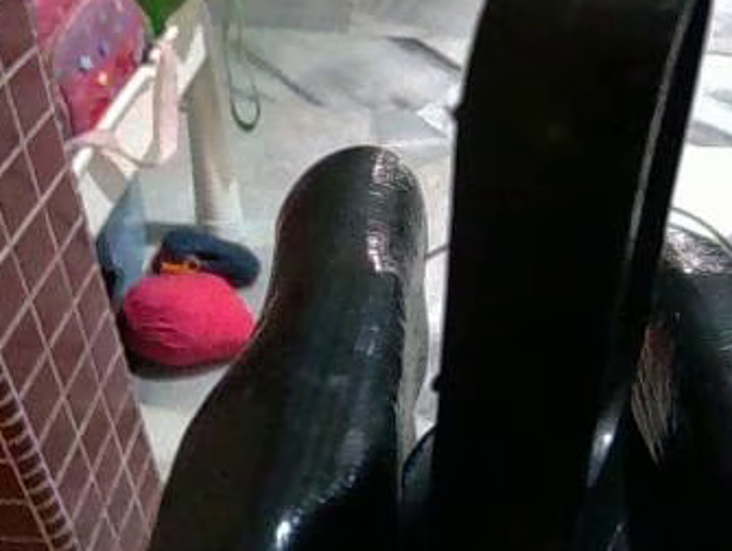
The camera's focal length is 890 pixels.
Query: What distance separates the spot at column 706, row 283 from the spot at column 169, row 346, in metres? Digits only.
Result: 1.077
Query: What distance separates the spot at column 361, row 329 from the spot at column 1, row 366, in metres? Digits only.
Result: 0.604
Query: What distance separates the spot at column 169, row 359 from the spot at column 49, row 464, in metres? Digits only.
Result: 0.423
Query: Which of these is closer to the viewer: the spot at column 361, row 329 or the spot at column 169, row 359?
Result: spot at column 361, row 329
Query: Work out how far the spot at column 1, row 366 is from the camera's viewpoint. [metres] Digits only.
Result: 0.618
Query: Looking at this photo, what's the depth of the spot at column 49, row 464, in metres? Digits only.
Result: 0.700
